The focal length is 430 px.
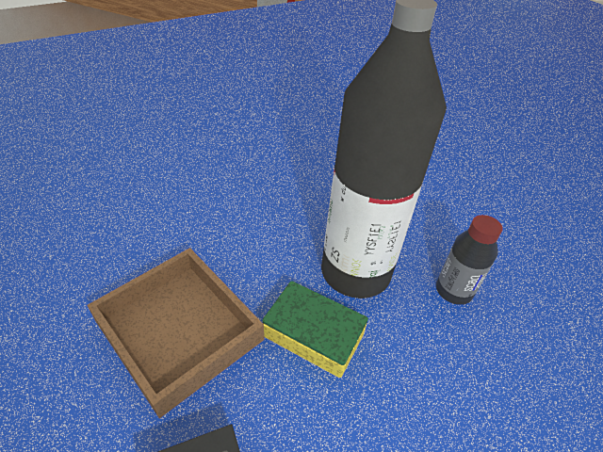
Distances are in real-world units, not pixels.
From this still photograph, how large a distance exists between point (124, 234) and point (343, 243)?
297 mm

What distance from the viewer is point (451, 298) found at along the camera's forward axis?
0.504 meters

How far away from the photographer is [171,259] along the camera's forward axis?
49.4 centimetres

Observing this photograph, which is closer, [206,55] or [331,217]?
[331,217]

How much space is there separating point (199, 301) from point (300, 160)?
1.002 ft

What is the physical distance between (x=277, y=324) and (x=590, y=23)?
4.297 feet

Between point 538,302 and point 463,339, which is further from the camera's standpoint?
point 538,302

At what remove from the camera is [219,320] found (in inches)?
18.55

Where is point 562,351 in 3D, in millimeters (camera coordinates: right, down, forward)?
(281, 136, 472)

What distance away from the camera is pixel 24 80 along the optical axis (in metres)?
0.838

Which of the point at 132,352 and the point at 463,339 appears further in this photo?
the point at 463,339

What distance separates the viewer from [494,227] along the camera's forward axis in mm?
445

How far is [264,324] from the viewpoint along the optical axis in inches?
17.52

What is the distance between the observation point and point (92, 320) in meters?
0.465

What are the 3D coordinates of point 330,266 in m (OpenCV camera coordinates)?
(0.033, 0.048, 0.498)

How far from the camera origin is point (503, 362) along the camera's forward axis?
45.9 centimetres

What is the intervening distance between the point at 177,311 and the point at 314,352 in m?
0.163
